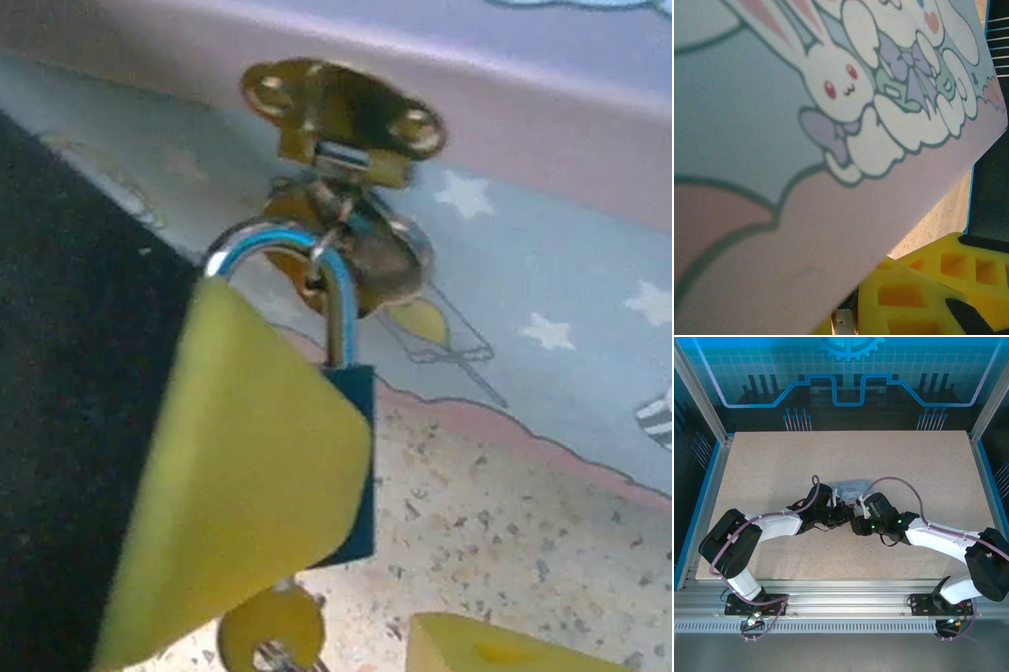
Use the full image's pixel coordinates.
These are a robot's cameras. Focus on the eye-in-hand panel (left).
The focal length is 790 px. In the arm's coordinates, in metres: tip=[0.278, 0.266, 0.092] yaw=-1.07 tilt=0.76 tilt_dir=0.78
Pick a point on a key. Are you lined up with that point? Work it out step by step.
Key: pixel (268, 641)
Spot straight below the gripper: (274, 648)
Error right in the picture ≈ 0.000 m
Error up in the picture ≈ 0.001 m
Picture right, in the arm's axes = (cos(yaw), sin(yaw)) = (cos(-1.07), sin(-1.07)) = (0.480, -0.877)
Picture up, in the arm's axes = (-sin(yaw), cos(yaw)) = (0.877, 0.480)
Move = error right · picture right + error up · picture up = 0.000 · (0.480, -0.877) + 0.001 · (0.877, 0.480) = (0.001, 0.000) m
Goal = tip + move = (0.278, 0.266) + (0.001, 0.000) = (0.279, 0.266) m
Distance to move = √(0.001² + 0.000²) = 0.001 m
Lined up (within 0.02 m)? 0.001 < 0.02, so yes
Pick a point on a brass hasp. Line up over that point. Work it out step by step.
Brass hasp: pixel (344, 109)
Spot straight below the gripper: (274, 648)
Error right in the picture ≈ 0.015 m
Error up in the picture ≈ 0.055 m
Picture right, in the arm's axes = (cos(yaw), sin(yaw)) = (cos(-1.07), sin(-1.07)) = (0.480, -0.877)
Picture up, in the arm's axes = (-sin(yaw), cos(yaw)) = (0.877, 0.480)
Move = error right · picture right + error up · picture up = 0.015 · (0.480, -0.877) + 0.055 · (0.877, 0.480) = (0.055, 0.013) m
Goal = tip + move = (0.278, 0.266) + (0.055, 0.013) = (0.333, 0.279) m
Distance to move = √(0.055² + 0.013²) = 0.057 m
Lined up to begin with (within 0.02 m)? 0.057 ≥ 0.02, so no
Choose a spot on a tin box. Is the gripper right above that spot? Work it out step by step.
Tin box: pixel (652, 301)
Spot straight below the gripper: (274, 648)
Error right in the picture ≈ 0.045 m
Error up in the picture ≈ 0.037 m
Picture right, in the arm's axes = (cos(yaw), sin(yaw)) = (cos(-1.07), sin(-1.07)) = (0.480, -0.877)
Picture up, in the arm's axes = (-sin(yaw), cos(yaw)) = (0.877, 0.480)
Move = error right · picture right + error up · picture up = 0.045 · (0.480, -0.877) + 0.037 · (0.877, 0.480) = (0.054, -0.022) m
Goal = tip + move = (0.278, 0.266) + (0.054, -0.022) = (0.332, 0.244) m
Distance to move = √(0.054² + (-0.022)²) = 0.058 m
Lined up (within 0.02 m)? 0.058 ≥ 0.02, so no
